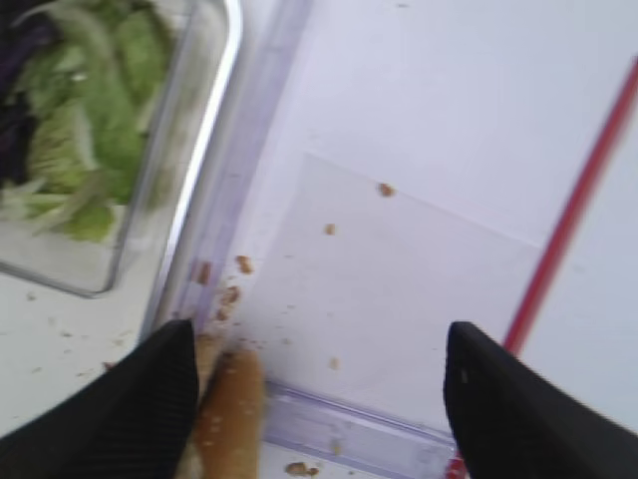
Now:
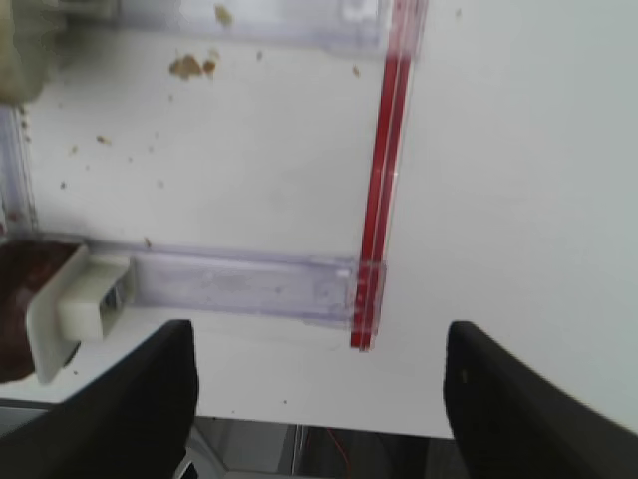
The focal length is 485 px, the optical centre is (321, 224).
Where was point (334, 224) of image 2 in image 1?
out of view
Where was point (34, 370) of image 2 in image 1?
out of view
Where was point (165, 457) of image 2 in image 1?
on the gripper
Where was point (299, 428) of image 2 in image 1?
out of view
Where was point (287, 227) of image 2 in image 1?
out of view
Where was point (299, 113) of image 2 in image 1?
out of view
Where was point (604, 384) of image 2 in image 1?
out of view
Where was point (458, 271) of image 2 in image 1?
out of view
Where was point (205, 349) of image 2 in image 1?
out of view
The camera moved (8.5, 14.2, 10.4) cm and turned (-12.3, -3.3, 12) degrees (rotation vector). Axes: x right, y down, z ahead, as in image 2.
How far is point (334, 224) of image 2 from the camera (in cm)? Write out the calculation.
In image 1: out of view, so can't triangulate
Depth ≈ 22.4 cm
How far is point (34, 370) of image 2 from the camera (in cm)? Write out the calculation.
In image 1: out of view, so can't triangulate
Depth ≈ 19.2 cm
